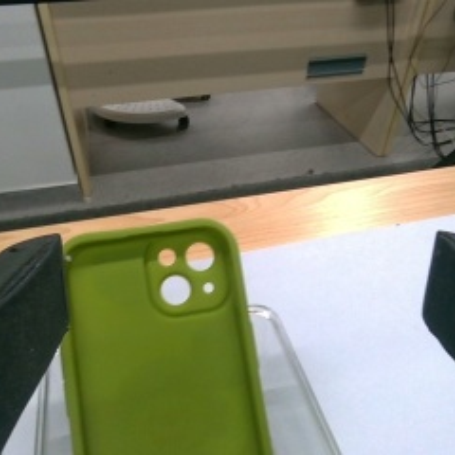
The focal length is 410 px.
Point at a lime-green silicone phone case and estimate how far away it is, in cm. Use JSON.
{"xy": [156, 349], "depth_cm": 17.1}
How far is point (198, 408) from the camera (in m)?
0.167
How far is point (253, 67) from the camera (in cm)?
130.5
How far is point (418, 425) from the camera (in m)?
0.214
